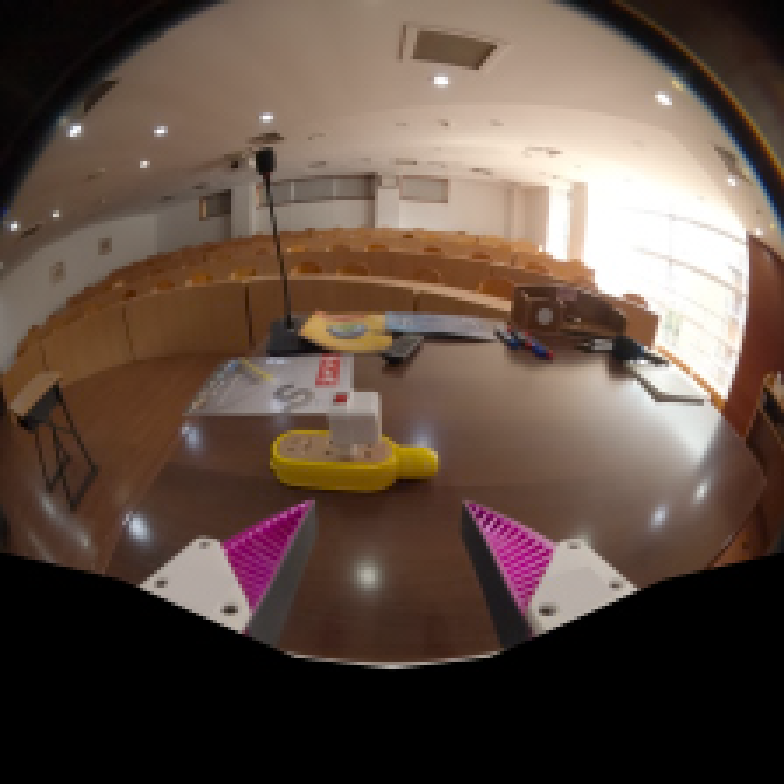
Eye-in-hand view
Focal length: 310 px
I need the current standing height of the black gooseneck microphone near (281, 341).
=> 397 millimeters.
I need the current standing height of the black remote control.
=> 18 millimeters.
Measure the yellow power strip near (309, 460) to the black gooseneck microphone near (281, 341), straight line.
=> 406 millimeters.
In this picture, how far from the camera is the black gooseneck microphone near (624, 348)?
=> 672 millimeters.
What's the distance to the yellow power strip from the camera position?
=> 302 millimeters.
